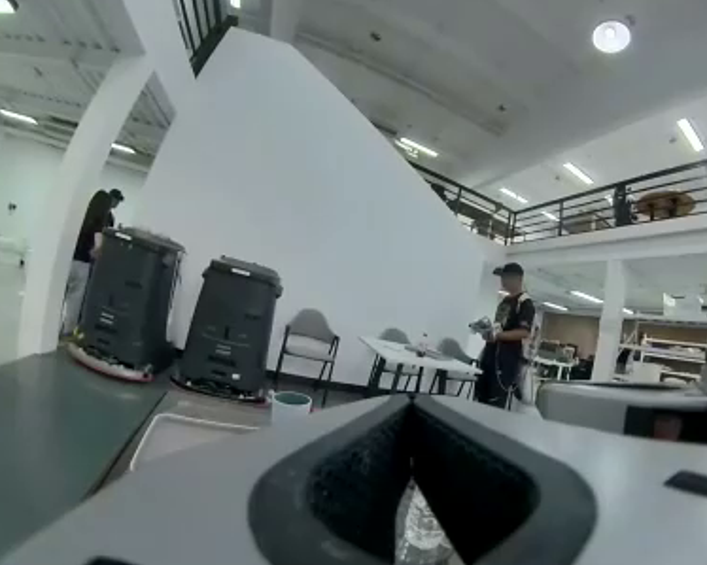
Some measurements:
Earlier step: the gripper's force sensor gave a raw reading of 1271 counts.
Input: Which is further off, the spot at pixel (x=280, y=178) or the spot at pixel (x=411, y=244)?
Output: the spot at pixel (x=411, y=244)
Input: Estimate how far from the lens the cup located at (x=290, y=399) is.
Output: 0.60 m
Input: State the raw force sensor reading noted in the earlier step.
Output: The raw force sensor reading was 1271 counts.
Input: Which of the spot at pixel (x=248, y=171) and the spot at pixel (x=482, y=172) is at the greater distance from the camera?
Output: the spot at pixel (x=482, y=172)
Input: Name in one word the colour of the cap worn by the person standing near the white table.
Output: Black
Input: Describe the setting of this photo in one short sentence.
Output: It is a large indoor space with white walls, ceiling lights and a railed upper level.
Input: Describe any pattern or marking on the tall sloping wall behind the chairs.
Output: The wall is plain white with no obvious pattern.
